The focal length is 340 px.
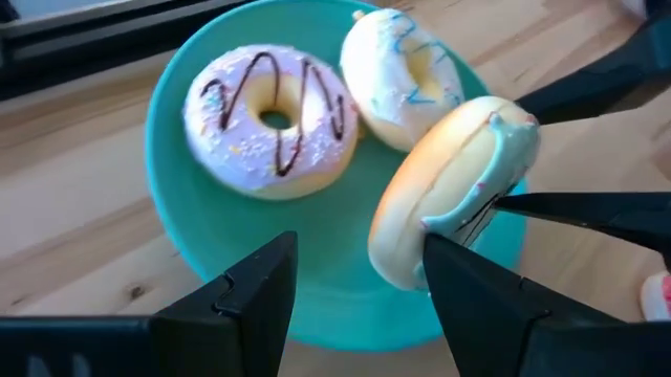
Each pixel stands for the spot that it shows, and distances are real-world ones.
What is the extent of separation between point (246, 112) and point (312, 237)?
6.7 cm

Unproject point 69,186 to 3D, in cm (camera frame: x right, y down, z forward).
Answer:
(-12.0, -0.2, 15.0)

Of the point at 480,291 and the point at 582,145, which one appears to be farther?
the point at 582,145

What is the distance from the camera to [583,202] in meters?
0.12

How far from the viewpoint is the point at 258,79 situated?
0.528ft

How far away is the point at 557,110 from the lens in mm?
134

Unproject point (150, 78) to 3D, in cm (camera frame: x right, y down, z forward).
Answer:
(-10.1, -6.1, 18.2)

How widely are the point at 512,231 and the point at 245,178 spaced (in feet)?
0.46

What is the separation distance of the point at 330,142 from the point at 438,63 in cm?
9.0

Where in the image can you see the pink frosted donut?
(271,122)

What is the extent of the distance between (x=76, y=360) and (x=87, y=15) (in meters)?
0.20

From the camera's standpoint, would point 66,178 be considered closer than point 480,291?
No

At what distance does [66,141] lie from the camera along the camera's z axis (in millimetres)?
157

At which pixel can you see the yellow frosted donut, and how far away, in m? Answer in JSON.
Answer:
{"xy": [451, 191], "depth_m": 0.100}

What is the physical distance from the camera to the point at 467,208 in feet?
0.34

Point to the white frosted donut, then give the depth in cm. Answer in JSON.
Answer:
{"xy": [404, 75], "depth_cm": 16.6}

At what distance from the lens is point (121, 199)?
0.506 feet

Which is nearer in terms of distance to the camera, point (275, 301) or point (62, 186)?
point (275, 301)

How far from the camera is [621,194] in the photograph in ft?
0.37

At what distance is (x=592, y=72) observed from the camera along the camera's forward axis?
0.12 metres
